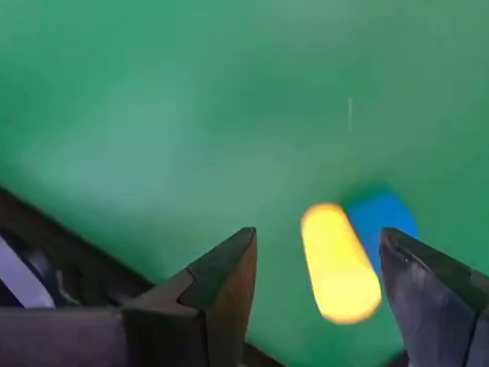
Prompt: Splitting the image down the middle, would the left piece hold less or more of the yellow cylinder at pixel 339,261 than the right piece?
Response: Less

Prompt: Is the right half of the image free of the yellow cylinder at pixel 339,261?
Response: No

